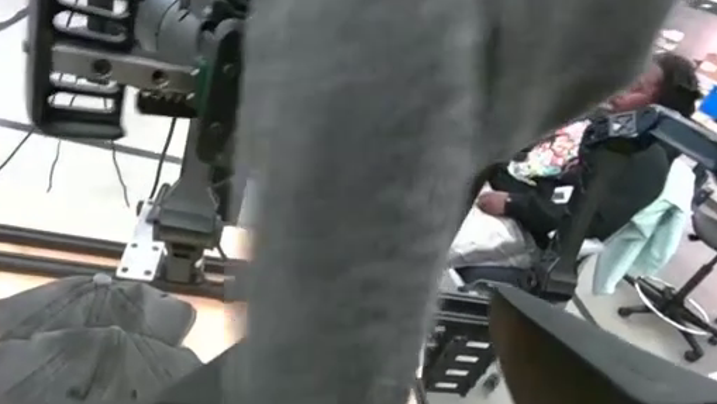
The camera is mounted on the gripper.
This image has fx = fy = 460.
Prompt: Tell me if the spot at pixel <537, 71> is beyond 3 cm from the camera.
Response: Yes

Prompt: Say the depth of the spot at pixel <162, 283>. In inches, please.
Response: ~26.6 in

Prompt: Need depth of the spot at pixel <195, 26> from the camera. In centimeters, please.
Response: ~19.9 cm

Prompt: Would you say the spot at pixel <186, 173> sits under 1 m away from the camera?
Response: Yes

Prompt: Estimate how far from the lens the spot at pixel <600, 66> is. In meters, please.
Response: ~0.070 m

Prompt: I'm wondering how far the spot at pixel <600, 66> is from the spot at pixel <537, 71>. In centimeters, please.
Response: ~1.2 cm

